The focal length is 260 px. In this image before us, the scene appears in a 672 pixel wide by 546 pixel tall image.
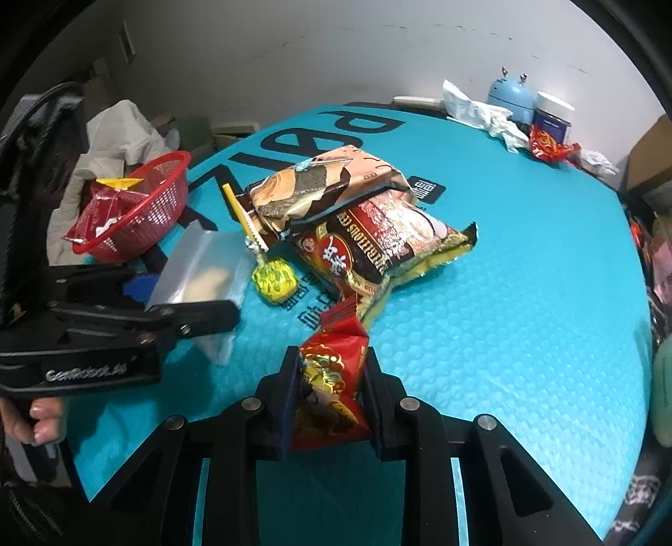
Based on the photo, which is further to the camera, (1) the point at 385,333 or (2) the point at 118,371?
(1) the point at 385,333

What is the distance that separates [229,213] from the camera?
0.23m

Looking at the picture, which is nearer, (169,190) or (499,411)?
(499,411)

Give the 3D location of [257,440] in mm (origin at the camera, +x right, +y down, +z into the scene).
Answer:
(-21, 44, 62)

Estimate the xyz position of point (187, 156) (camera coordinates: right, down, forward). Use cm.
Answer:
(-16.1, -14.7, 23.0)

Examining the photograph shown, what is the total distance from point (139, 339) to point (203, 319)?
1.77 inches

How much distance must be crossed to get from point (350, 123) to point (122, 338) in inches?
15.96

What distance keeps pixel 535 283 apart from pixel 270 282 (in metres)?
0.17

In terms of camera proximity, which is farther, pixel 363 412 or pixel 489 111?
pixel 489 111

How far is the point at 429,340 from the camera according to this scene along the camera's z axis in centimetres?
13.0

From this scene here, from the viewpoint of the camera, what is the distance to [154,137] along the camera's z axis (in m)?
0.51

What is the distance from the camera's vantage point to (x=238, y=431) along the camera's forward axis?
60mm

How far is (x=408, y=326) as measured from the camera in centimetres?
13.7

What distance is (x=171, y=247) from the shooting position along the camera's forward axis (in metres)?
0.22

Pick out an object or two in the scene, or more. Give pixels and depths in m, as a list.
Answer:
- teal desk (525, 319): 0.124 m
- small red snack packet (332, 395): 0.093 m

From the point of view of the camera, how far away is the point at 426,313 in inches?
5.51

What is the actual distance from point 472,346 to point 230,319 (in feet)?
0.44

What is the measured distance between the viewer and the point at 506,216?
0.18m
